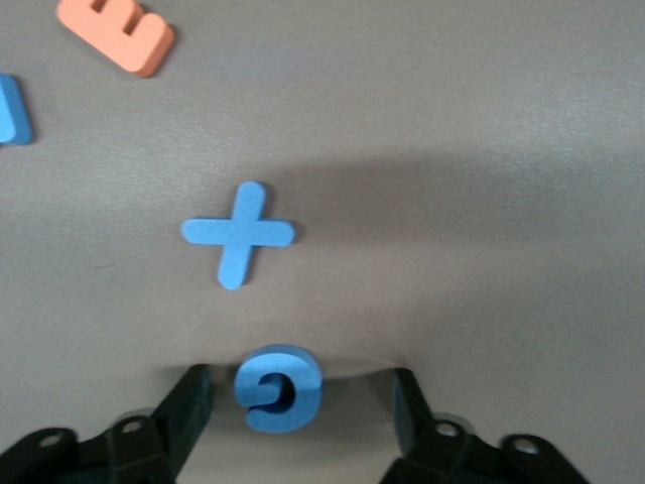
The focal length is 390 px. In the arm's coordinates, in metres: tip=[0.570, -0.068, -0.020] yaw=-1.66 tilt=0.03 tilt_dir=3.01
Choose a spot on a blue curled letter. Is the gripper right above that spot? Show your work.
Blue curled letter: at (279, 387)
Spot straight below the gripper: (301, 394)
Gap right in the image: about -0.006 m
Gap up in the image: about 0.013 m
Image right, in the arm's axes = (cos(yaw), sin(yaw)) = (cos(-1.66), sin(-1.66)) = (-0.089, -0.996)
Image up, in the arm's axes = (-sin(yaw), cos(yaw)) = (0.996, -0.089)
Move = gap right * image right + gap up * image up = -0.006 * (-0.089, -0.996) + 0.013 * (0.996, -0.089) = (0.013, 0.005) m
Goal = tip + move = (0.570, -0.068) + (0.013, 0.005) = (0.583, -0.063) m
Length of the move = sqrt(0.013^2 + 0.005^2) = 0.014 m
Lined up (within 0.02 m)? 0.014 < 0.02, so yes
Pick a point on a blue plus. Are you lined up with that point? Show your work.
Blue plus: at (239, 232)
Spot straight below the gripper: (301, 394)
Gap right in the image: about -0.017 m
Gap up in the image: about 0.071 m
Image right, in the arm's axes = (cos(yaw), sin(yaw)) = (cos(-1.66), sin(-1.66)) = (-0.089, -0.996)
Image up, in the arm's axes = (-sin(yaw), cos(yaw)) = (0.996, -0.089)
Move = gap right * image right + gap up * image up = -0.017 * (-0.089, -0.996) + 0.071 * (0.996, -0.089) = (0.072, 0.011) m
Goal = tip + move = (0.570, -0.068) + (0.072, 0.011) = (0.642, -0.057) m
Length of the move = sqrt(0.072^2 + 0.011^2) = 0.073 m
Lined up (within 0.02 m)? 0.073 >= 0.02, so no
